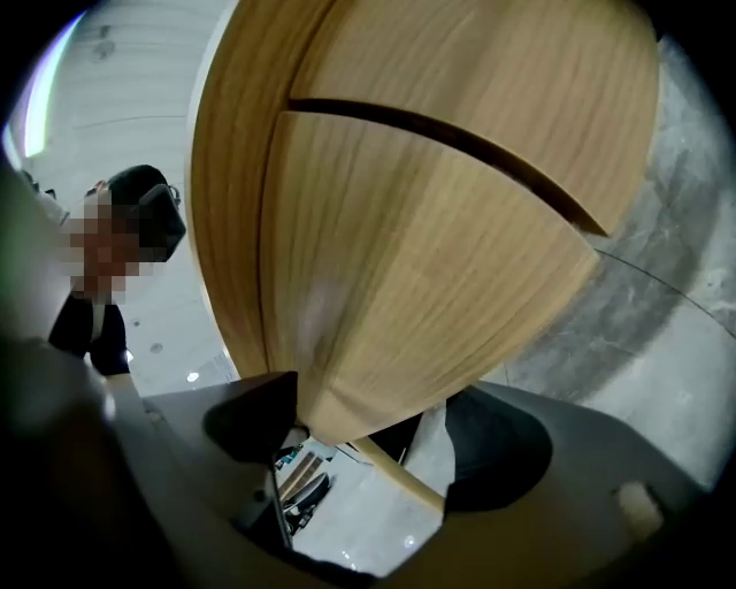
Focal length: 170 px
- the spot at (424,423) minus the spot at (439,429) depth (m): 0.11
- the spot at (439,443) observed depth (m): 0.42
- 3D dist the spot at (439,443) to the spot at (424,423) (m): 0.17
